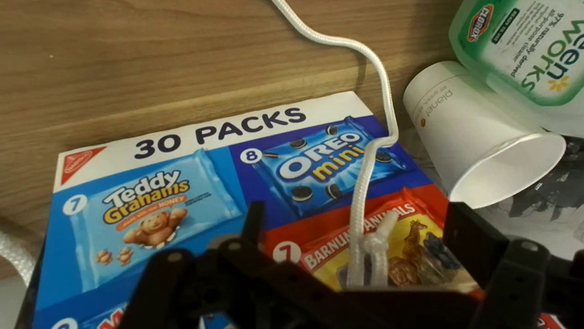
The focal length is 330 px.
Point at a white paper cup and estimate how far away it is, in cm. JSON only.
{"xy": [493, 152], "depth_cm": 21.8}
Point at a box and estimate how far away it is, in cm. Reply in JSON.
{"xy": [155, 191], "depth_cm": 21.5}
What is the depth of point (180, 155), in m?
0.238
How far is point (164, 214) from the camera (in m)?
0.201
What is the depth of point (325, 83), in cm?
28.3
